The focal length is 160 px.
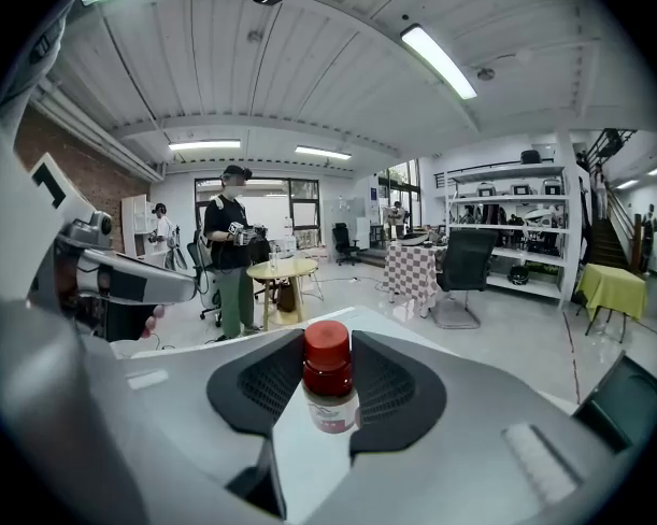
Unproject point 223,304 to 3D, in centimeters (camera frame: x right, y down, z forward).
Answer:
(-97.3, 40.0, 134.4)

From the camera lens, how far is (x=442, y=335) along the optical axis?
1324 millimetres

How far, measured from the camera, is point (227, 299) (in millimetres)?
1346

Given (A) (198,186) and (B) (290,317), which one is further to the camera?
(A) (198,186)

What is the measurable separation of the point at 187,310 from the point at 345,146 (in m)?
4.341

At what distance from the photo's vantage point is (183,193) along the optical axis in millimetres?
3256

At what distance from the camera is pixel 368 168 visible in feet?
14.499

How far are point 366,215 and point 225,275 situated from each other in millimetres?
4727

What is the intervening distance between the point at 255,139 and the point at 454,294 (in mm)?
4483

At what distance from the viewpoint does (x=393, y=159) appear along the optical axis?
358.4 centimetres

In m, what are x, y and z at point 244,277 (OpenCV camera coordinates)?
(-0.791, 0.142, 1.444)

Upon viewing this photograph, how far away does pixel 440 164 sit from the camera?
174.59 inches

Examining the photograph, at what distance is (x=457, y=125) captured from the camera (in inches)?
75.54

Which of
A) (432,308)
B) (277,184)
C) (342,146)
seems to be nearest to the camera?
(432,308)

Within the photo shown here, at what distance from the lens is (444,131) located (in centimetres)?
222.6

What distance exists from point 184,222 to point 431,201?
24.624ft

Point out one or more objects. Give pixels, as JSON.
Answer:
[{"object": "pale label", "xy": [333, 414]}, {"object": "small bottle", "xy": [328, 393]}]

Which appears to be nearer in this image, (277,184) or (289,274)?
(289,274)
